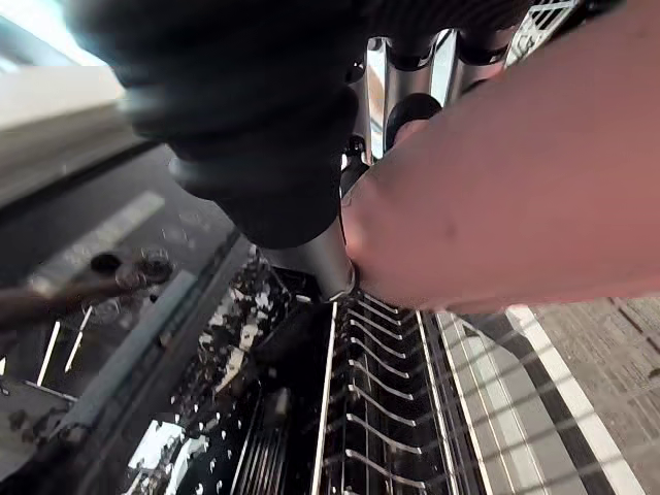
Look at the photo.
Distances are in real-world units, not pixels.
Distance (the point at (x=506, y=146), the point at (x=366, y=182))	4 cm.
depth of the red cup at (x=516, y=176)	7 cm.
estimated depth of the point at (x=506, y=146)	7 cm.
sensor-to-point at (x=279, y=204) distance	7 cm.
